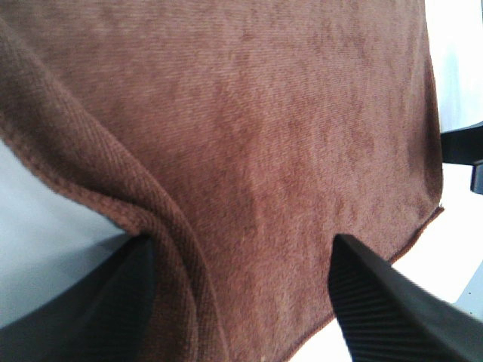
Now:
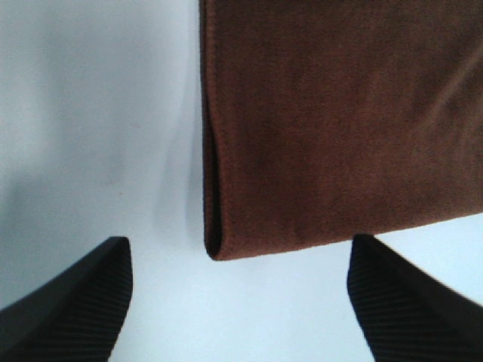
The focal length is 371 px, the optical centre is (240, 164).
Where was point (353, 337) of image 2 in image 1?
out of view
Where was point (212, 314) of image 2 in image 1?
out of view
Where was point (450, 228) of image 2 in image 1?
out of view
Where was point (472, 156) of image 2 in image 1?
out of view
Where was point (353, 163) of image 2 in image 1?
out of view
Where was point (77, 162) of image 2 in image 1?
out of view
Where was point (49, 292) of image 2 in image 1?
on the gripper
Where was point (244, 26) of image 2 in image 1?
out of view
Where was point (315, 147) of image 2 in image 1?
out of view
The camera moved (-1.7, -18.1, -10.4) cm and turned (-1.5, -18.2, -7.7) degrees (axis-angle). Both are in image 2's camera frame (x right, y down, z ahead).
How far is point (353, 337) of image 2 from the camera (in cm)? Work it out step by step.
Match in image 1: out of view, so can't triangulate
Depth ≈ 24.1 cm
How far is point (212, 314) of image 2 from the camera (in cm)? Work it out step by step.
Match in image 1: out of view, so can't triangulate
Depth ≈ 19.6 cm
